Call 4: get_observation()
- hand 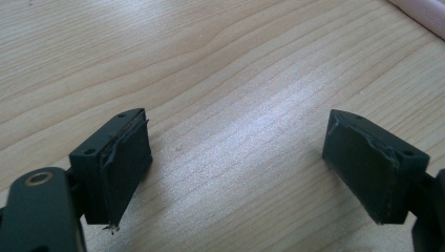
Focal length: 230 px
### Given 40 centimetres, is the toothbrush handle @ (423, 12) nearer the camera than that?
Yes

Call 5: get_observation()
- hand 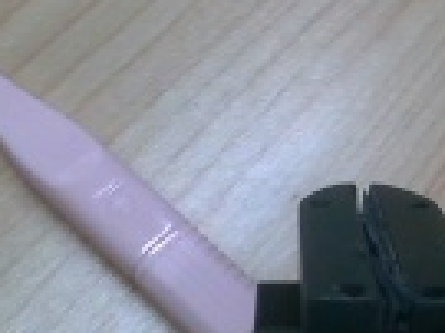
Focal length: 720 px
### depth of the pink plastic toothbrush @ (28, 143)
12.7 centimetres

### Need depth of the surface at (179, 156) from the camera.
12.9 centimetres

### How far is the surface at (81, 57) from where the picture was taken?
13.8 centimetres

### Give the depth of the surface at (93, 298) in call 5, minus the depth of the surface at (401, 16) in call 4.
-2.9 centimetres

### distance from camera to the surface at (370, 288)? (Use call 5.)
8.0 centimetres

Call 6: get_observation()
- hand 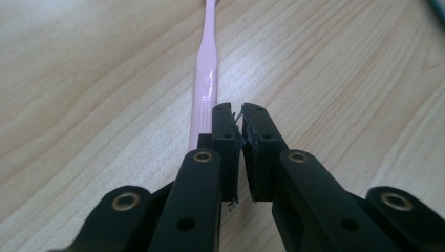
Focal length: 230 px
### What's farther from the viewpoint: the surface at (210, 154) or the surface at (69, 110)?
The surface at (69, 110)

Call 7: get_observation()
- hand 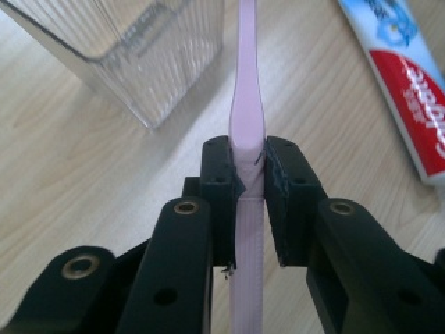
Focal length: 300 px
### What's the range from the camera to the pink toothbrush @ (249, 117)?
10.5 centimetres

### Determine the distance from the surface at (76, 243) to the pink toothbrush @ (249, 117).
18.5 centimetres

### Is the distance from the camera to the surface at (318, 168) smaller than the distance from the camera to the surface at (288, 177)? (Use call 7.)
No

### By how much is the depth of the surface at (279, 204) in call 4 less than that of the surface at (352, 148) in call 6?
3.1 centimetres

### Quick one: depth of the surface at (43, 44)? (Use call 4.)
13.1 centimetres

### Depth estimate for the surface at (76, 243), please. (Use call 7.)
22.6 centimetres

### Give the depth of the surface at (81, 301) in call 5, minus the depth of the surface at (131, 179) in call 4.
3.8 centimetres

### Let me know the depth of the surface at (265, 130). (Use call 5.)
13.2 centimetres

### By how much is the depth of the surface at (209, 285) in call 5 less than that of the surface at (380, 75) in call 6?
3.2 centimetres

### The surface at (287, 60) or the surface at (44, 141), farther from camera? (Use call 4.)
The surface at (287, 60)

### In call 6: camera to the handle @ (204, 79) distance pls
13.0 centimetres

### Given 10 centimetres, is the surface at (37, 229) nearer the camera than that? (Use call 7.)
No

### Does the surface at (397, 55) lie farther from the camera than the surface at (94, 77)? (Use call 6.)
Yes

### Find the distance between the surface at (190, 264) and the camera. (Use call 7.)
5.9 centimetres

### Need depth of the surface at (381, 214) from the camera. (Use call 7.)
22.2 centimetres

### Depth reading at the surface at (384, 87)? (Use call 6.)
14.2 centimetres

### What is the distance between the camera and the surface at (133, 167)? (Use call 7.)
23.8 centimetres

